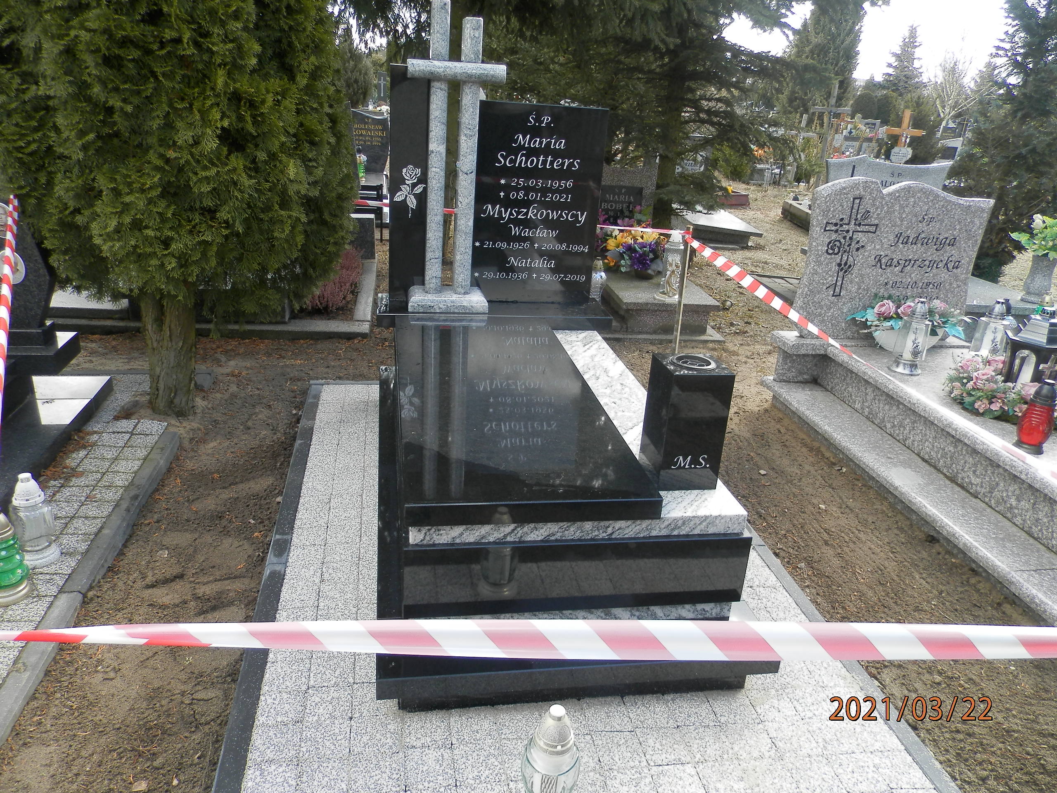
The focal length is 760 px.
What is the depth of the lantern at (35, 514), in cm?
212.6
